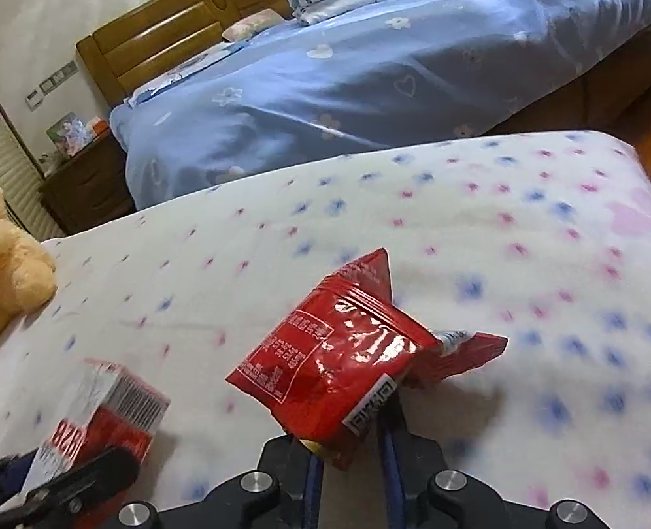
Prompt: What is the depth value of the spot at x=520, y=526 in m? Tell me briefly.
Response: Depth: 0.060 m.

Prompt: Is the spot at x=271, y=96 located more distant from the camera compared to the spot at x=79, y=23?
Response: No.

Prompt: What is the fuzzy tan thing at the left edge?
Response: Part of a plush toy

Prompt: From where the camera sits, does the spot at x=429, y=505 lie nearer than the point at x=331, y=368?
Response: Yes.

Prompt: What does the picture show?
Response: Black grippers work over a spotted white bedsheet, with a shiny red packet in the middle, a red and white box at the left, and a blue-covered bed behind.

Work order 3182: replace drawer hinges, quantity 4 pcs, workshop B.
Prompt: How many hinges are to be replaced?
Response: 4 pcs

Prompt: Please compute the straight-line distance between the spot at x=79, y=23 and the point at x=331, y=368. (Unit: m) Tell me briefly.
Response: Just about 2.550 m.

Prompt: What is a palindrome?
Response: A palindrome is a word or phrase that reads the same forwards and backwards.

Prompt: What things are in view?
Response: Packet, box, beds, nightstand, plush toy, grippers

